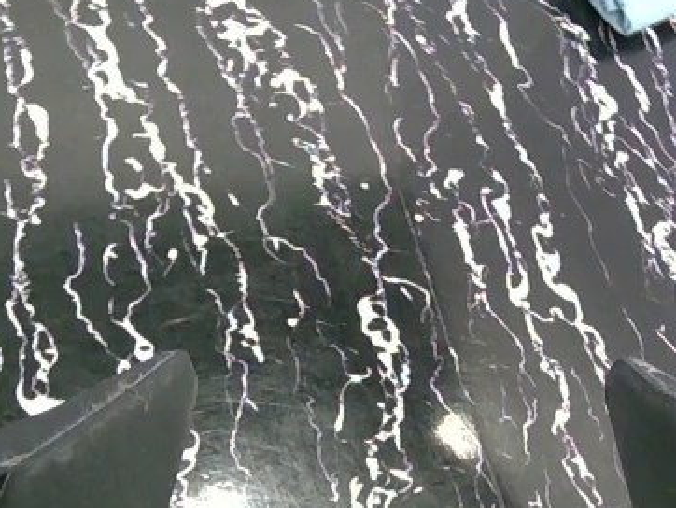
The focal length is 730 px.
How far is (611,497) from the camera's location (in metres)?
0.531

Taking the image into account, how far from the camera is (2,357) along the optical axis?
0.434 meters

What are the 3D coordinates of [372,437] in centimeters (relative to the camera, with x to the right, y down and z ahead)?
(2.4, 12.4, 48.7)

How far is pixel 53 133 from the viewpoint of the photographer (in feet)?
1.619

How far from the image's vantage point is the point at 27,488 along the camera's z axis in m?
0.090

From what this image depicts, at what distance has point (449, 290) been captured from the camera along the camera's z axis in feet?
1.807

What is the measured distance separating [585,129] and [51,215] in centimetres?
46.1

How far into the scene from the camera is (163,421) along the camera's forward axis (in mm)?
135

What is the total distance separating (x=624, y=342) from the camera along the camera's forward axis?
0.589 meters

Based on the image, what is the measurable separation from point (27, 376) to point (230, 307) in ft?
0.415

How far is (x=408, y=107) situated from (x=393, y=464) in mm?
288

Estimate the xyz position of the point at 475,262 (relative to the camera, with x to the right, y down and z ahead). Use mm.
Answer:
(109, 7, 568)

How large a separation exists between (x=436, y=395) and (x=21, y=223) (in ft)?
0.962

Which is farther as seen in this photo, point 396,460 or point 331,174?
point 331,174

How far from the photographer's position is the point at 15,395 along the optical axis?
428 millimetres

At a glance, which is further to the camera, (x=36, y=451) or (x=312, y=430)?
(x=312, y=430)

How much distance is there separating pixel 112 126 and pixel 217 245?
0.107 meters

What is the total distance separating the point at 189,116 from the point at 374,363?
0.218 meters

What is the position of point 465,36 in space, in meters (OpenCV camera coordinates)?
(0.116, -0.196, 0.654)

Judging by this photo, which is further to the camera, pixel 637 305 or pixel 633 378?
pixel 637 305

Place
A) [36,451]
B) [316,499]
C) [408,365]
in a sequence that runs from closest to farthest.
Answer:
[36,451] < [316,499] < [408,365]

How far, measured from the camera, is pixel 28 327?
44.5 cm

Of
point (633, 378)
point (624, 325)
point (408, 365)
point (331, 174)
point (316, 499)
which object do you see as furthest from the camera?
point (624, 325)
